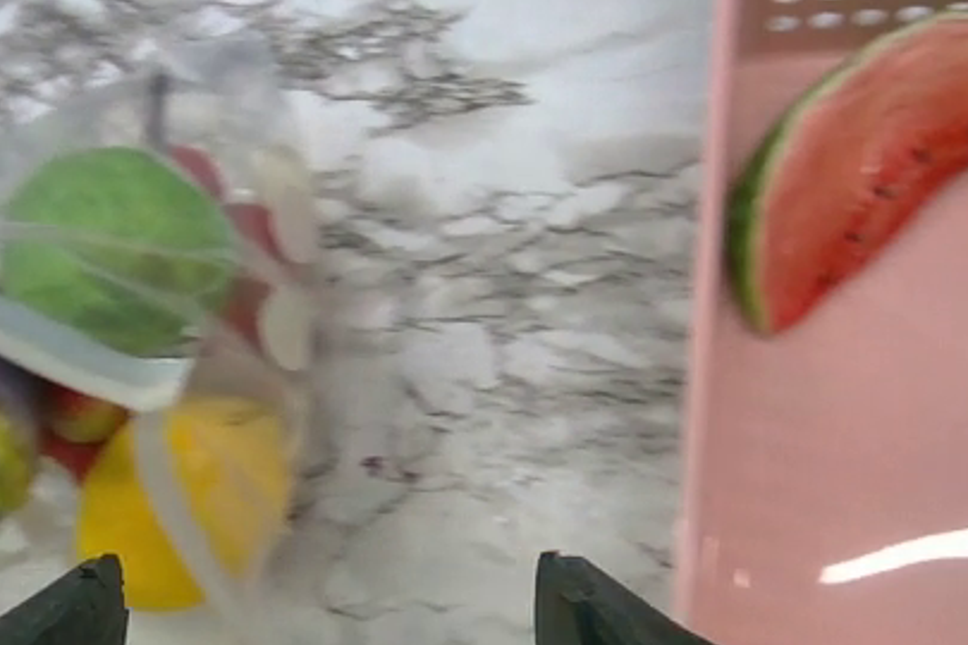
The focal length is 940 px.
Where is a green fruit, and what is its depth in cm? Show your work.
Location: (120, 192)
Edge pixels: (16, 193), (224, 296)
Span in pixels = √((224 - 16)² + (296 - 193)²) = 232 px
Actual span ≈ 7.0 cm
Distance = focal length · actual span / span in pixels = 940 · 7.0 / 232 = 28.4 cm
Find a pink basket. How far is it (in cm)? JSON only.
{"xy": [907, 512], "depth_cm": 32.4}
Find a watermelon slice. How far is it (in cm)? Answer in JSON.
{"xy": [945, 94], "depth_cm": 32.1}
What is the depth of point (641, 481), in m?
0.36
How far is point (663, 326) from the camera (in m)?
0.37
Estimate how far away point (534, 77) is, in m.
0.40
